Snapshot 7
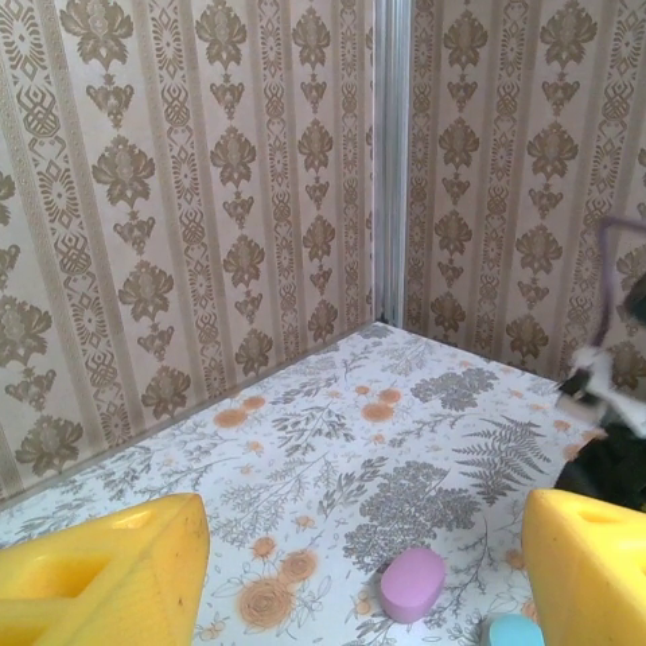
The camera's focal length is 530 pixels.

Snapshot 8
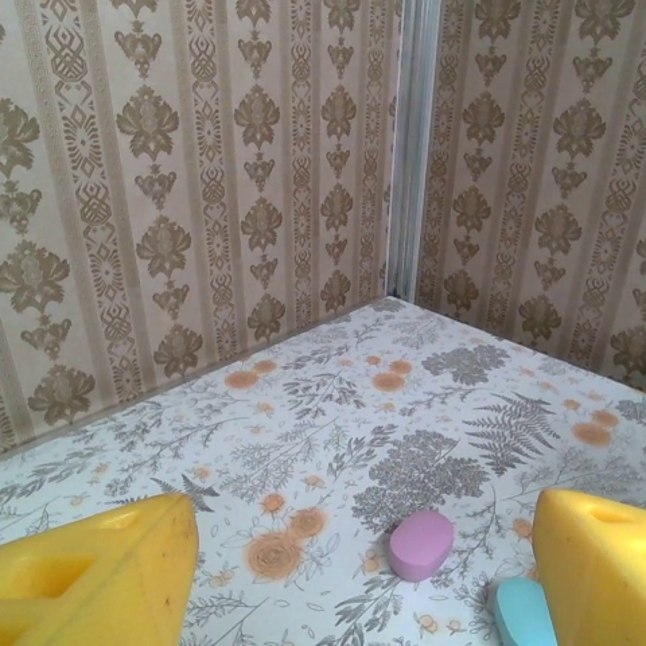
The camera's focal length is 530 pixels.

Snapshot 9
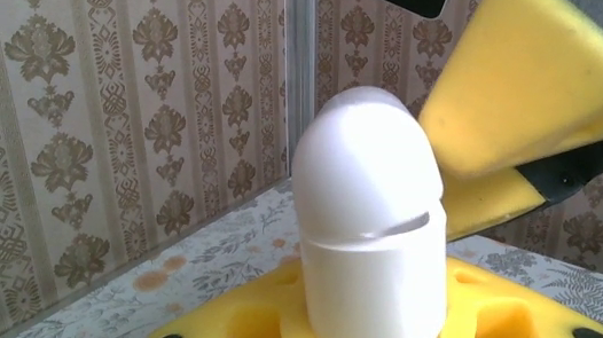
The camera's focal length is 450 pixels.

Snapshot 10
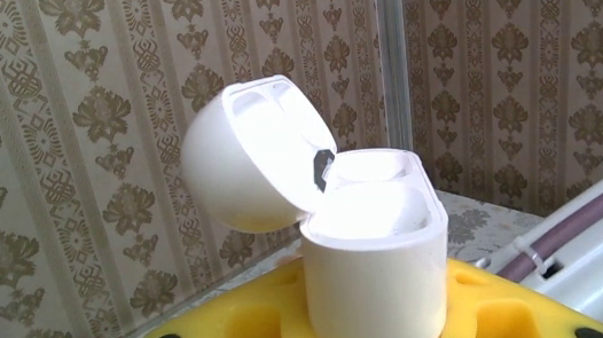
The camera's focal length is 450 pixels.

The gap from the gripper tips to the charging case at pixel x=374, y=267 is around 3.9 cm.
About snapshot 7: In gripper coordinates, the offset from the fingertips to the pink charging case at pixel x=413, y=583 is 4.3 cm to the right, 28.3 cm down and 20.4 cm forward.
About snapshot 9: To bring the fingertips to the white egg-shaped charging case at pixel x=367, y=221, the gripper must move 0.2 cm to the left, 3.3 cm up and 2.2 cm back.
